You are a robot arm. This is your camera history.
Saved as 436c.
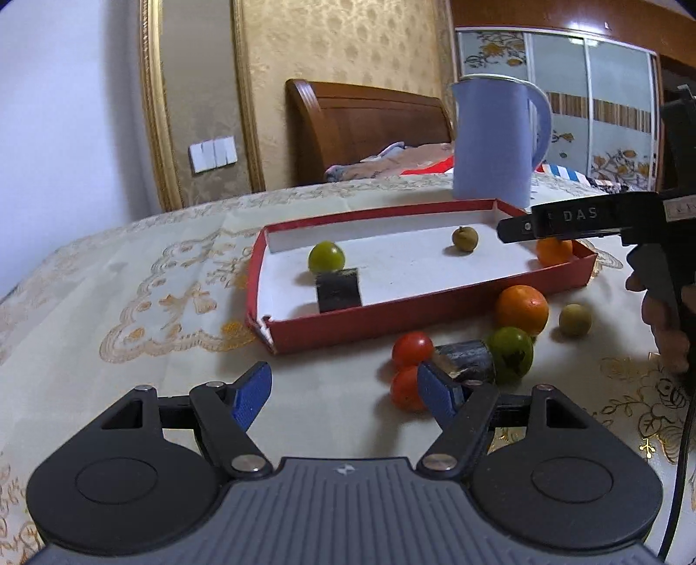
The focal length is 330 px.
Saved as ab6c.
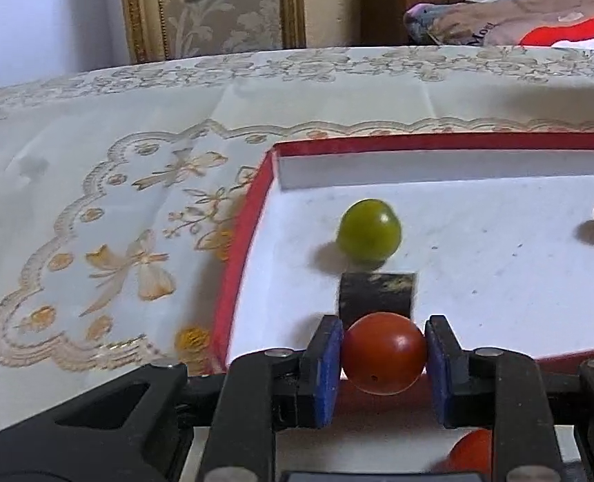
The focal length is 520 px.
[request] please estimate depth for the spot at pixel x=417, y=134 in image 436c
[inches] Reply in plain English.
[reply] About 77.6 inches from the camera.
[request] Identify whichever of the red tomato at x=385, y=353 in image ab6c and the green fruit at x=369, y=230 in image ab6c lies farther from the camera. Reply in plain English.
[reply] The green fruit sits farther back.
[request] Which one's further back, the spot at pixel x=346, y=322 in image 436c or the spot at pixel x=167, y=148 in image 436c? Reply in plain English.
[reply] It's the spot at pixel x=167, y=148 in image 436c.
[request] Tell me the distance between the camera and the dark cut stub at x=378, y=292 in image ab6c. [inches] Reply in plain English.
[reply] That's 8.7 inches.
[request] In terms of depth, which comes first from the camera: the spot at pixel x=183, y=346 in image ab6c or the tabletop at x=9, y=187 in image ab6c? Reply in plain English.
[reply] I'd say the spot at pixel x=183, y=346 in image ab6c.
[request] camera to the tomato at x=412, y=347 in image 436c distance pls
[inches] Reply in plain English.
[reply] The depth is 7.6 inches.
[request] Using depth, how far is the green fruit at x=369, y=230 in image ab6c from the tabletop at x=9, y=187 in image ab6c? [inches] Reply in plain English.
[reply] Looks like 12.9 inches.
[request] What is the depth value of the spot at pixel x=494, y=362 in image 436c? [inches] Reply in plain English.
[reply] Estimated at 6.8 inches.
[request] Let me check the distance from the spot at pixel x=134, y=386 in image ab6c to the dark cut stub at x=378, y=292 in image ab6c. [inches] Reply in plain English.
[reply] It comes to 5.6 inches.
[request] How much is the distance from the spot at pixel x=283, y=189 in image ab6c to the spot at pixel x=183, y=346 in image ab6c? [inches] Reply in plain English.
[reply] ~5.6 inches
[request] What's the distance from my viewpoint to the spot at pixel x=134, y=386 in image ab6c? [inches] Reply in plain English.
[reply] I'd say 3.7 inches.
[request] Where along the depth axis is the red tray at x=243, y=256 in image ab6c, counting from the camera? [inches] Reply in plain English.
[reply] 10.4 inches.
